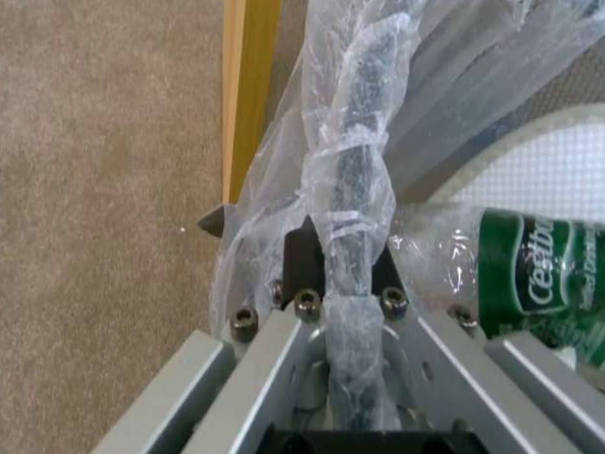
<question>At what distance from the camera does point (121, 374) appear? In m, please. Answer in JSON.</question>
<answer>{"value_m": 0.343}</answer>
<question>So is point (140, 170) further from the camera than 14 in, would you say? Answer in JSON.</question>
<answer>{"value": true}</answer>
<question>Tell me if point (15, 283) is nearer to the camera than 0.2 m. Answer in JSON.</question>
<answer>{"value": false}</answer>
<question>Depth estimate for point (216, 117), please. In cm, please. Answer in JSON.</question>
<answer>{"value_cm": 52.3}</answer>
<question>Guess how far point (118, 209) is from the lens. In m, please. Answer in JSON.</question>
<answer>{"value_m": 0.415}</answer>
